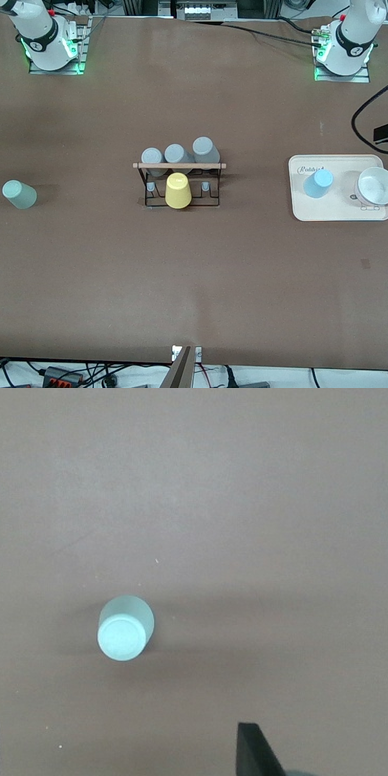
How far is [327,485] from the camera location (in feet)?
1.811

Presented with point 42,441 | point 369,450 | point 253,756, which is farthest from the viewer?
point 369,450

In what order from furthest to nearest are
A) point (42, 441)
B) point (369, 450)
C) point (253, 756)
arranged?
point (369, 450) → point (42, 441) → point (253, 756)

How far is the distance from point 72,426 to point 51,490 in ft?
0.284

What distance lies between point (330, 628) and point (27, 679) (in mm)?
426

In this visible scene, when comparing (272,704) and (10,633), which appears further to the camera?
(272,704)

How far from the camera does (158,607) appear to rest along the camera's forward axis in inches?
21.67

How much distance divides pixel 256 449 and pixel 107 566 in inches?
9.71

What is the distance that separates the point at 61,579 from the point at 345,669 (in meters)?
0.410

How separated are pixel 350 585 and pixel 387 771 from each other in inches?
10.92

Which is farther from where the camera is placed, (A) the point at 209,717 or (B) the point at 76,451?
(A) the point at 209,717

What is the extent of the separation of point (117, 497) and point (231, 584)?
0.628ft

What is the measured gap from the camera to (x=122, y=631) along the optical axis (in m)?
0.464

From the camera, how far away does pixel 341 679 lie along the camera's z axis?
0.586 m

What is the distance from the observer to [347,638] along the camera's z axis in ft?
1.903

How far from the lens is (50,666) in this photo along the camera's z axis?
1.791 ft

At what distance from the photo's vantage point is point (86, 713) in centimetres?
55.9

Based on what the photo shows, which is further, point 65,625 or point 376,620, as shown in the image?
point 376,620

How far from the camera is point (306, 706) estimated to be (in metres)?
0.587

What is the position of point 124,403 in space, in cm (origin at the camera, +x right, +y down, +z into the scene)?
(-9.0, -22.8, 51.4)

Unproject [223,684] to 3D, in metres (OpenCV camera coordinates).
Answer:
(0.040, 0.143, 0.572)

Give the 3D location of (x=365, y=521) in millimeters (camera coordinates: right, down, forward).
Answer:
(224, -79, 563)

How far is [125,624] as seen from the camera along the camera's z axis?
46.3 cm
